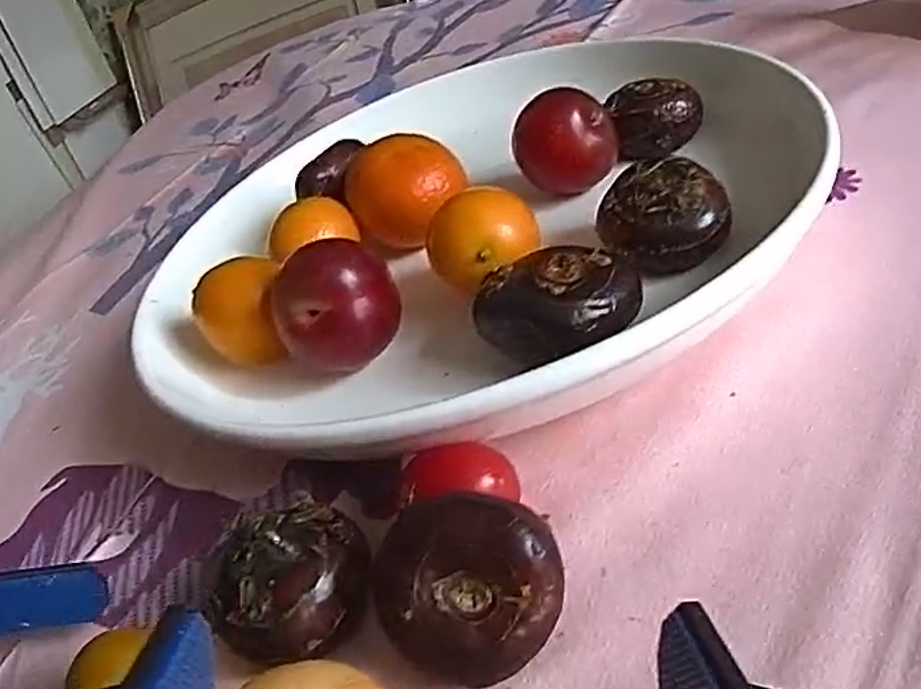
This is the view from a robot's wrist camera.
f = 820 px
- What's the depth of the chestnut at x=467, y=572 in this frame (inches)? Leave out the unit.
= 6
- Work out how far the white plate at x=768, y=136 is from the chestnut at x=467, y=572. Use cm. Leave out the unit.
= 19
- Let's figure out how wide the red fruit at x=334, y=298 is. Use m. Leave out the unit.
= 0.04
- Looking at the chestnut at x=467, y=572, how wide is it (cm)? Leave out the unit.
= 4
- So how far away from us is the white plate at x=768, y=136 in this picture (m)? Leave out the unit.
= 0.26
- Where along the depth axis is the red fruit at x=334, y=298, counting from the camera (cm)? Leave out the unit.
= 24
